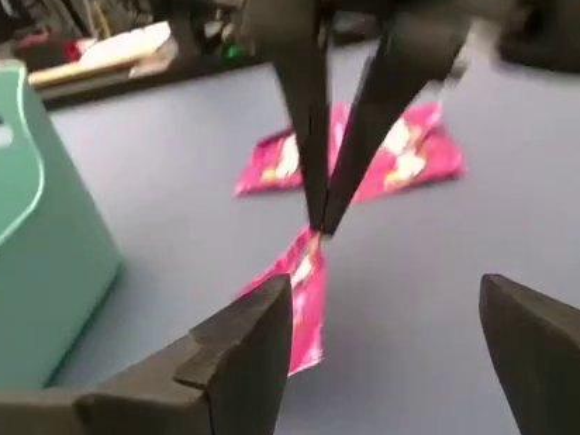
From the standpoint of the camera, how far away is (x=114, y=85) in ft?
1.849

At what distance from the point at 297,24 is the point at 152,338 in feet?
0.575

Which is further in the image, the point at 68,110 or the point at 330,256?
the point at 68,110

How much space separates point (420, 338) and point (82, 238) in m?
0.187

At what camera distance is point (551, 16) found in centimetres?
13.1

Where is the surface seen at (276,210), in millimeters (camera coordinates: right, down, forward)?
(-8, -4, 293)

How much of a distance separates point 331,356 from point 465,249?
0.083 metres

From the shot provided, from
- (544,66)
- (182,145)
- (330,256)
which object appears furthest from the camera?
(182,145)

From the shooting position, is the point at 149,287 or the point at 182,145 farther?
the point at 182,145

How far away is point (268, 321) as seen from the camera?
0.084 meters

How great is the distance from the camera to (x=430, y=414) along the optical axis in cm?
16.6

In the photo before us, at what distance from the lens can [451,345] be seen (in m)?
0.183

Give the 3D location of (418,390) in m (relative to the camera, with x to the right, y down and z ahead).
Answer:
(0.051, 0.069, 0.174)

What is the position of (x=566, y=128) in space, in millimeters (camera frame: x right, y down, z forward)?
(166, -54, 256)

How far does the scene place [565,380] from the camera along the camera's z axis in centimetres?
6.9

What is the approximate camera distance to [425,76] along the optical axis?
0.480ft

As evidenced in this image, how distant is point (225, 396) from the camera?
6.6 cm

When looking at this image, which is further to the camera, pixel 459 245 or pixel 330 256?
pixel 330 256

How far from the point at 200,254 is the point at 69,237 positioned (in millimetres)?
70

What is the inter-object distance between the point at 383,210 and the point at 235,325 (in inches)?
7.52

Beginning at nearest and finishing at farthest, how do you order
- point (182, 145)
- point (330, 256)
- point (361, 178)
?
point (361, 178)
point (330, 256)
point (182, 145)

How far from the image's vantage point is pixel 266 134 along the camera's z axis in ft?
1.237

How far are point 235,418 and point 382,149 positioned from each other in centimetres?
25.1
